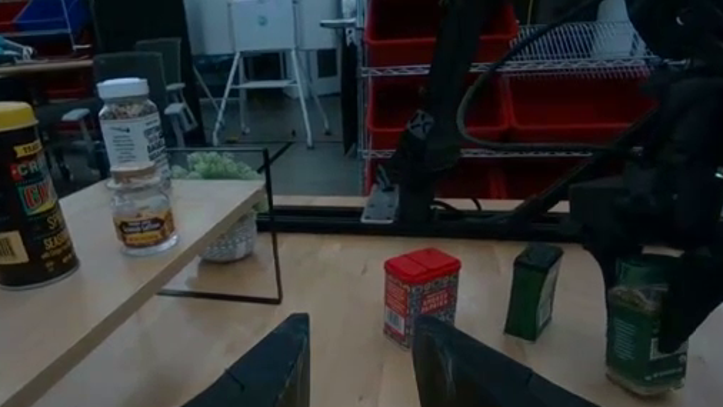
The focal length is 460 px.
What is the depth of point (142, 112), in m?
0.43
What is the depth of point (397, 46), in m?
1.70
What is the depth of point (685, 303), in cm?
33.5
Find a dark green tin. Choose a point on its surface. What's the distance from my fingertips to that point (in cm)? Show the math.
Where the fingertips would meet: pixel (364, 336), depth ≈ 11.0 cm
Dark green tin: pixel (533, 292), depth ≈ 42.8 cm
Forward = object depth − fingertip depth = 42.8 − 11.0 = 31.8 cm
Right of the fingertips ≈ 18.7 cm
Down from the fingertips ≈ 1.5 cm
Distance = √(forward² + right² + down²) = √(31.8² + 18.7² + 1.5²) = 36.9 cm
